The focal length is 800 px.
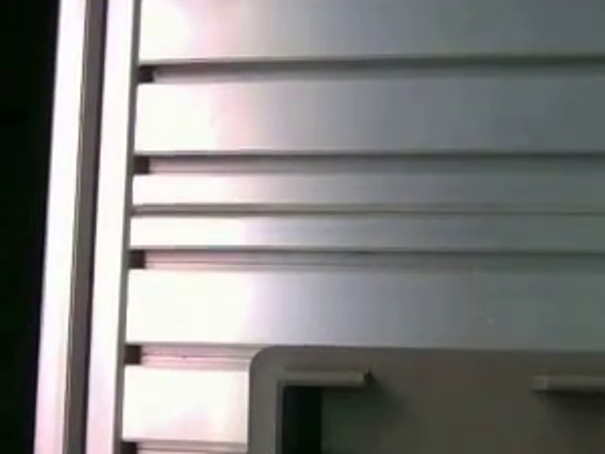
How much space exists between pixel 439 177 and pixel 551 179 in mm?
43

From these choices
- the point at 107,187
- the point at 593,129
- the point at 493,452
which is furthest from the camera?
the point at 107,187

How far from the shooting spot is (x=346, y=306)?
1.025 feet

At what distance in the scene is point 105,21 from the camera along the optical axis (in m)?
0.352

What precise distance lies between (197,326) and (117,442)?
0.188 ft

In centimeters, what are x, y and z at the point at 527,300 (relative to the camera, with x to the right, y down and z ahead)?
(8.7, 2.8, 30.4)

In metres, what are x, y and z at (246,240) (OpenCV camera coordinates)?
(-0.023, 0.006, 0.324)

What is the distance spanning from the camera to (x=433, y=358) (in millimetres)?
300

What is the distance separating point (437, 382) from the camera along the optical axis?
0.979ft

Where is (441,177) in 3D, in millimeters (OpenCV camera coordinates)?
(55, -19, 318)

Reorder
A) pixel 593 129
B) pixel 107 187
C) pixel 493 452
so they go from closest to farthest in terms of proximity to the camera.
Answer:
pixel 493 452 < pixel 593 129 < pixel 107 187

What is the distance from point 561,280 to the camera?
304 millimetres

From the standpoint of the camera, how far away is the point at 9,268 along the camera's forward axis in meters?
1.098

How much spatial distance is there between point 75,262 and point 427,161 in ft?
0.487

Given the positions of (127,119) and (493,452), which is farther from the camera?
(127,119)

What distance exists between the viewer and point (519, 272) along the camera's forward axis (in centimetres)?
30.7

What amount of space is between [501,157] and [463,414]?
101 millimetres

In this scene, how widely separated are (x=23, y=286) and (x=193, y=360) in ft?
2.768

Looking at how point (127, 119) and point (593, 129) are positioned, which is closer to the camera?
point (593, 129)

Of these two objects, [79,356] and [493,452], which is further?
[79,356]

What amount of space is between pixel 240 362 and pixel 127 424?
0.052 meters

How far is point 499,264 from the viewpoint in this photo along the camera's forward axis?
309 mm

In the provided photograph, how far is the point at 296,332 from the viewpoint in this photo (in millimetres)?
313
